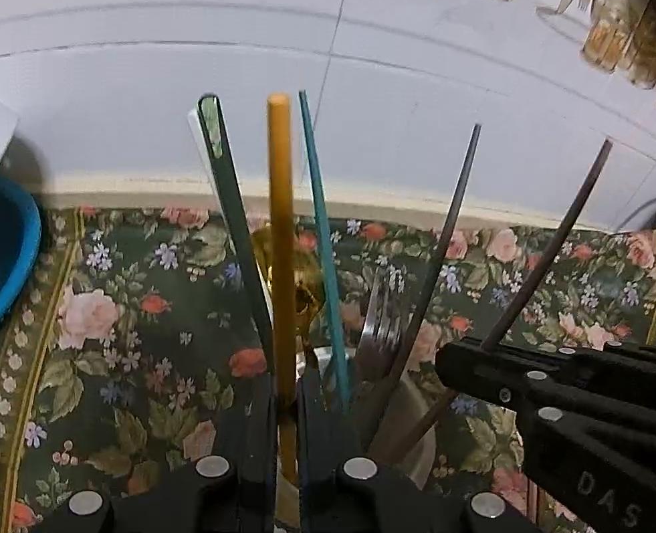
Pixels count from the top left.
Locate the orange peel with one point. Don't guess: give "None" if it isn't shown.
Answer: None
Measure how far the surface at (x=92, y=499) and the fork near (x=382, y=322) are from each other. I need it in centimetres. Number only. Don't guess: give "None" if it isn't shown.
Answer: 16.3
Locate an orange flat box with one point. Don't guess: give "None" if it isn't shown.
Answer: None
